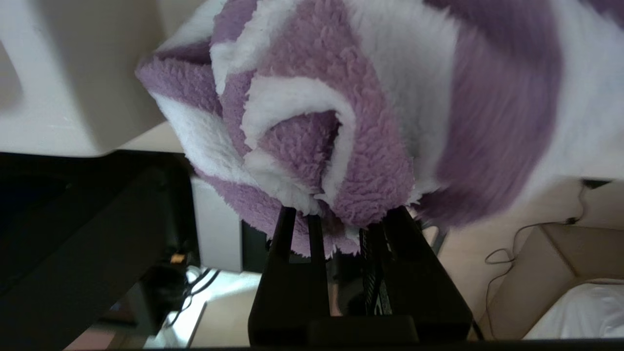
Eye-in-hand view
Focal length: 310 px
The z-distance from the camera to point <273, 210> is 128 mm.
